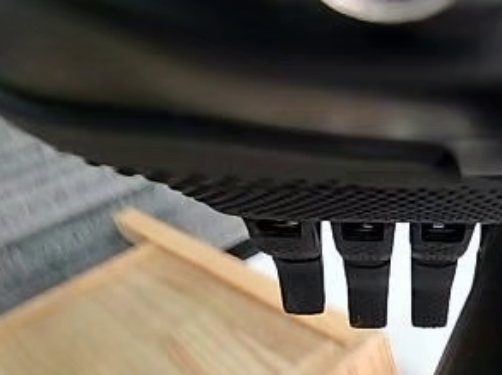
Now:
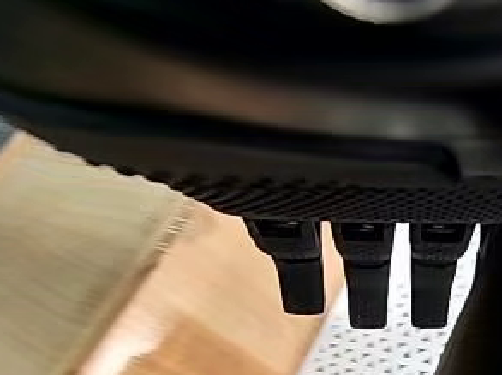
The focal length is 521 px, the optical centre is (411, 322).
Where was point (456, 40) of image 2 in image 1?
on the gripper
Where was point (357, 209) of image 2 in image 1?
on the gripper
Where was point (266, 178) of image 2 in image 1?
on the gripper
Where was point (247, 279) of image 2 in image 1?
out of view
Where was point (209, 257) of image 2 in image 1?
out of view
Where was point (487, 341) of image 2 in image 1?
on the gripper
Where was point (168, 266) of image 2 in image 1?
out of view
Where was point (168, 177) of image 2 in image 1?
on the gripper
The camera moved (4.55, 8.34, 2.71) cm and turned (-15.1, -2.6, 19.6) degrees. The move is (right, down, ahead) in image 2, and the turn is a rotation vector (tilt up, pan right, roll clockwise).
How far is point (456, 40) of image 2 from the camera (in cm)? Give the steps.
Match in image 1: it moves with the camera, so can't triangulate
Depth ≈ 4.8 cm
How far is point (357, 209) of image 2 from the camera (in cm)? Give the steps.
Match in image 1: it moves with the camera, so can't triangulate
Depth ≈ 8.4 cm
